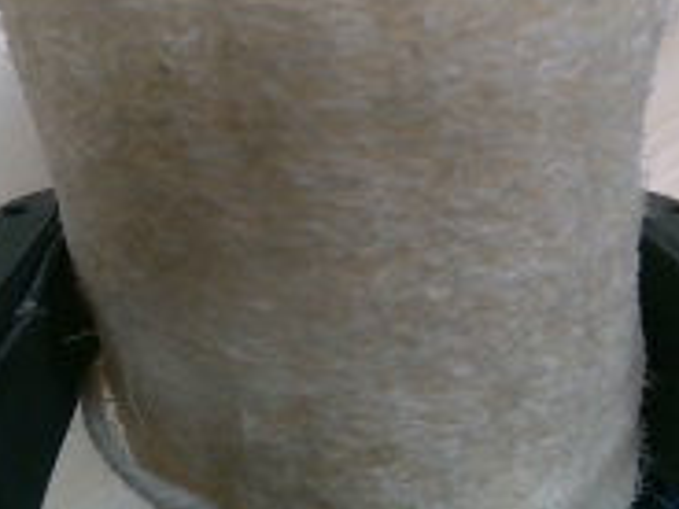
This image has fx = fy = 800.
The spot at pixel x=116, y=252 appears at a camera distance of 6.6 centimetres.
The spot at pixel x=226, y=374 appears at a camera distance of 6.7 centimetres.
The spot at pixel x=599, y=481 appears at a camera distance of 7.9 centimetres.
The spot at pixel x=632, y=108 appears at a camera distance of 6.6 centimetres.
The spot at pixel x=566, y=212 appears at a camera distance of 6.4 centimetres.
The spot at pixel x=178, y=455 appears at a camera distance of 7.4 centimetres.
